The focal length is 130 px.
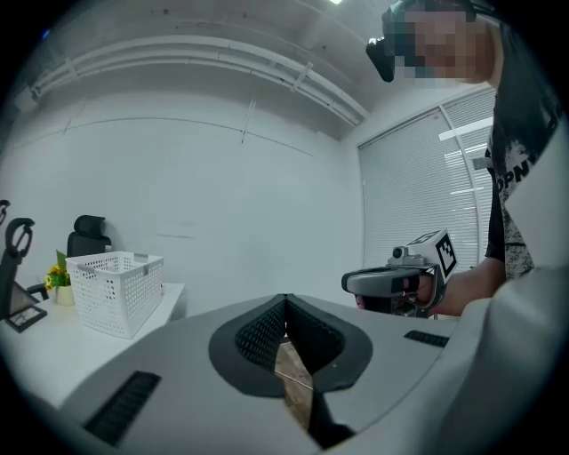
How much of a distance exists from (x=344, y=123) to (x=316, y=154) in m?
0.889

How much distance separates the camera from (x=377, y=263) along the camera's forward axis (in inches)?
47.21

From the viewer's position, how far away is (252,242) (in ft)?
3.839

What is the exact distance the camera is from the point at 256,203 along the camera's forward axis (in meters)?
1.200

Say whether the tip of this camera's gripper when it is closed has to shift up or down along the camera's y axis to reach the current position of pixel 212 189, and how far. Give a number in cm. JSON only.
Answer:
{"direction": "up", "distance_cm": 38.7}

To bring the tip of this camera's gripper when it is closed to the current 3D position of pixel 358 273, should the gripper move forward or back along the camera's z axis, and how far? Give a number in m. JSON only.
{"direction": "forward", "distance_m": 0.060}

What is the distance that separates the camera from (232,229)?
3.613ft

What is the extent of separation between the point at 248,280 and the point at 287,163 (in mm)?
1231

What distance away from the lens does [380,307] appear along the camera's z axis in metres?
0.178

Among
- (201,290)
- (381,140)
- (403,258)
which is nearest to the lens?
(403,258)

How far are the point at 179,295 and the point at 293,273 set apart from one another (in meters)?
1.007

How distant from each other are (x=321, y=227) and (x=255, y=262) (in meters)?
0.819

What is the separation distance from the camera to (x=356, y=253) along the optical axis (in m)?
1.445

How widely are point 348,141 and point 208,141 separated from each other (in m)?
1.786

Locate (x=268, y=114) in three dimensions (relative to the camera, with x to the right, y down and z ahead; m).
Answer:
(-0.173, -1.352, 1.295)

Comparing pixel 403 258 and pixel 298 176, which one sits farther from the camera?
pixel 298 176

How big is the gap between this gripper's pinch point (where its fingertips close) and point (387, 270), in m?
0.178

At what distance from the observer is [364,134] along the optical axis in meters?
1.384

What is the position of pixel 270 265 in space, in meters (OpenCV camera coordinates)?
(-0.121, 0.340, 1.226)

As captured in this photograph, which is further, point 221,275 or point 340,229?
point 340,229

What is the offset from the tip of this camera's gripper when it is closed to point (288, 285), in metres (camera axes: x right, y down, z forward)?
(0.040, 0.519, 1.181)

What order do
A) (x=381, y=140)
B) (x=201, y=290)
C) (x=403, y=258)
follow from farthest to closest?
(x=381, y=140)
(x=201, y=290)
(x=403, y=258)

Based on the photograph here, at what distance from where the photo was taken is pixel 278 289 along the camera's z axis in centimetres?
124.4

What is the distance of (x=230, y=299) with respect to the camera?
3.452 ft

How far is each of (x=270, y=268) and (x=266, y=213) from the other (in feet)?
1.697

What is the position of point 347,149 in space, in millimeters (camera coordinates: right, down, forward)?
(901, -1127, 1646)

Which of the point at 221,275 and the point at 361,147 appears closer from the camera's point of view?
the point at 221,275
